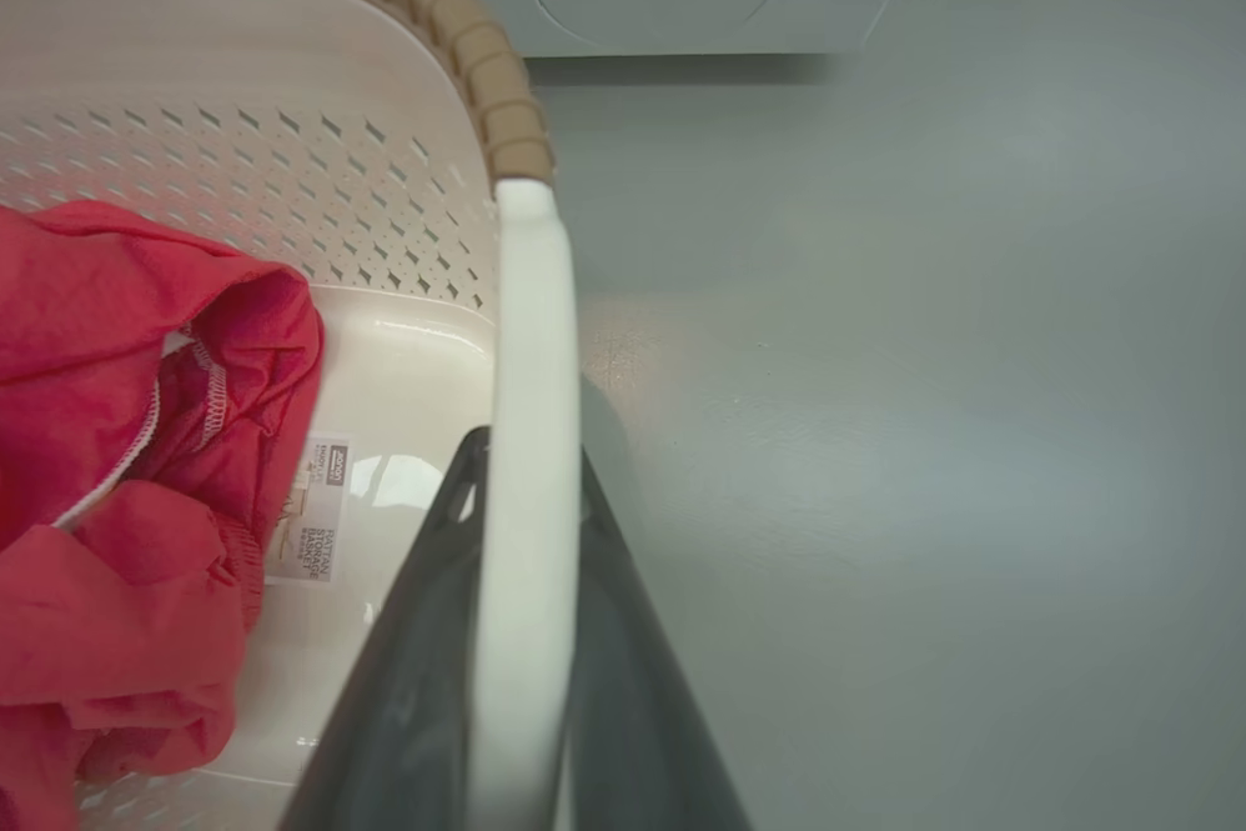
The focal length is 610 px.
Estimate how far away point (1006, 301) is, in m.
0.22
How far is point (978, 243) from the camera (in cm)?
22.3
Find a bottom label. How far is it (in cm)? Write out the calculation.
Location: (313, 511)
Edges: (297, 581), (320, 436)
Apparent size = sqrt((320 - 297)**2 + (581 - 436)**2) = 147 px
Real size ~ 5.3 cm
Depth = focal length * real size / apparent size = 610 * 5.3 / 147 = 22.0 cm
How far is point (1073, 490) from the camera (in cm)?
19.9
